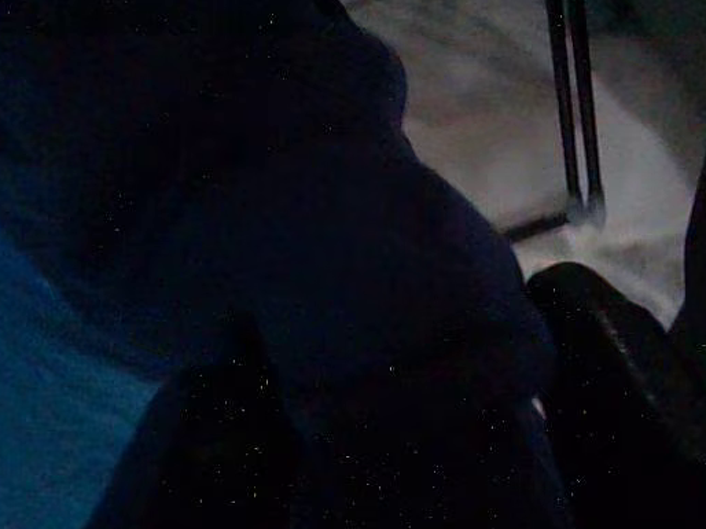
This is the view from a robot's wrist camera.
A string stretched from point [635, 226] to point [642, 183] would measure 7 centimetres.
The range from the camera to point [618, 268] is 72 centimetres.
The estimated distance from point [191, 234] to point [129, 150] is 2 centimetres.
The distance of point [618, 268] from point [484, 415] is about 73 centimetres.
